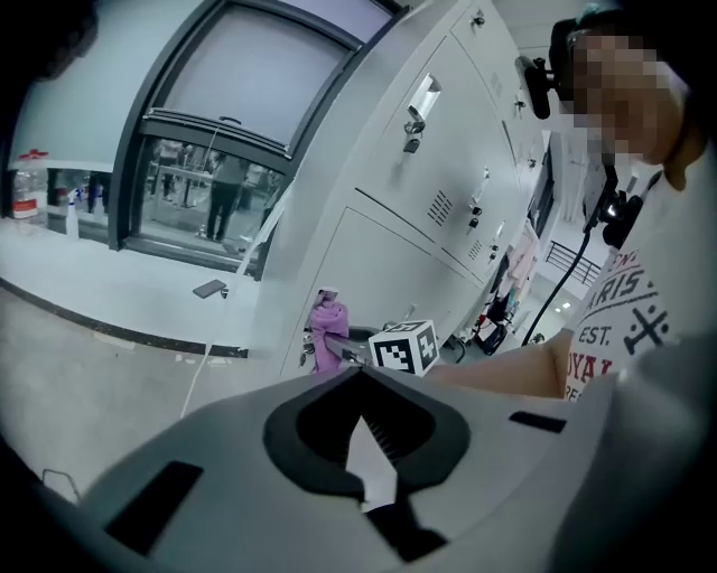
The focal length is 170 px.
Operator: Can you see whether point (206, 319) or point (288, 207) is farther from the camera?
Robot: point (206, 319)
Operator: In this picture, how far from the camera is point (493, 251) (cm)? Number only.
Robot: 62.9
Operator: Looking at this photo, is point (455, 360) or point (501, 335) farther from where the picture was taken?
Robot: point (501, 335)
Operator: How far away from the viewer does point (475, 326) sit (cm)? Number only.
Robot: 143.1
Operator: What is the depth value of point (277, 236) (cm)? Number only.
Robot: 54.2
